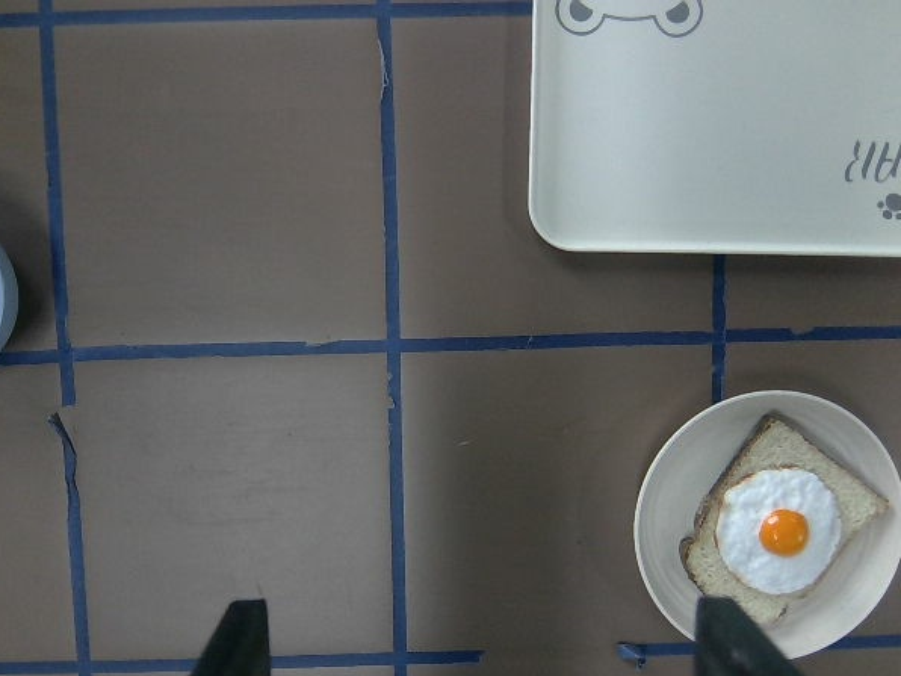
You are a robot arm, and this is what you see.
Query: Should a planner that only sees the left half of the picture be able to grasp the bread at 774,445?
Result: no
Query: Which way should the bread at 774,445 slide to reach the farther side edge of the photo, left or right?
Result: left
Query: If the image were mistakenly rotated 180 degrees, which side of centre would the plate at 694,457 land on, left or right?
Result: left
